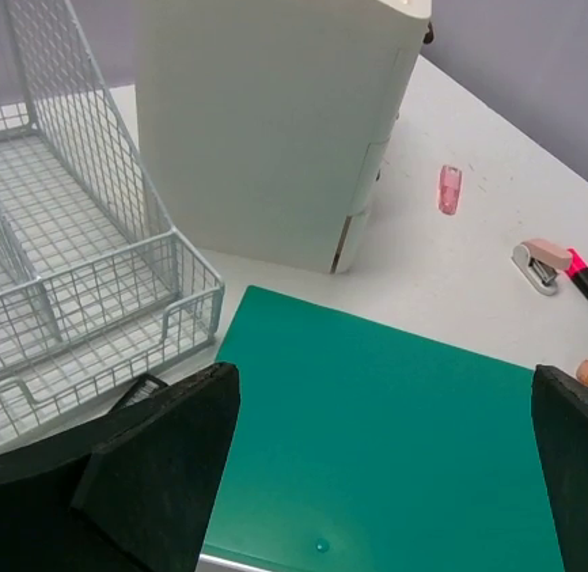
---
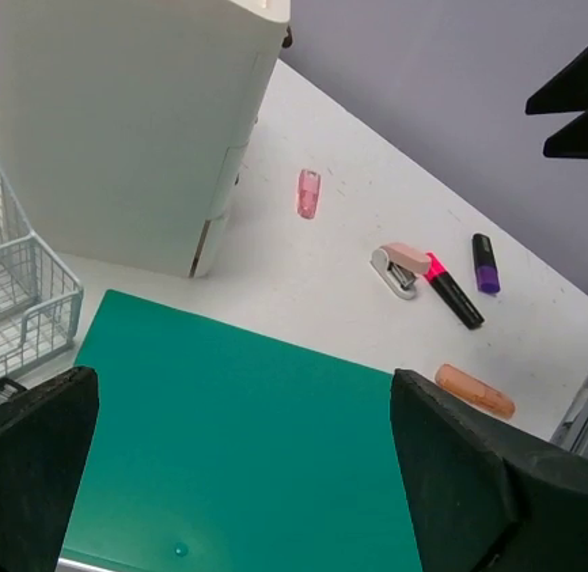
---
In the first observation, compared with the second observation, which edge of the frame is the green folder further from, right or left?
left
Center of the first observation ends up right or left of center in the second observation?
left
